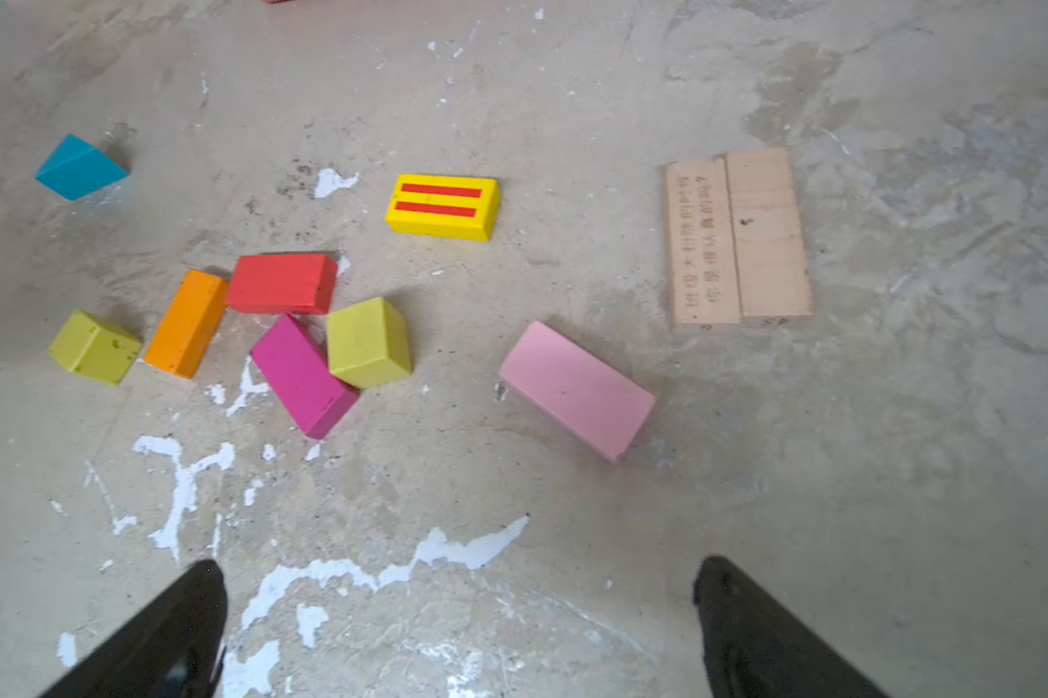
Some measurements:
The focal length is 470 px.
### Who is nearer to the camera, the pink block near (x=553, y=371) or the yellow brick near (x=91, y=348)? Answer in a sentence.
It looks like the pink block is nearer.

### To pick up the pink block near (x=553, y=371), how wide is it across in mm? Tell me briefly.
Maybe 29mm.

### wondering how long the pink block near (x=553, y=371) is
Give it in mm. Answer in a sentence.
I make the pink block near (x=553, y=371) about 59mm.

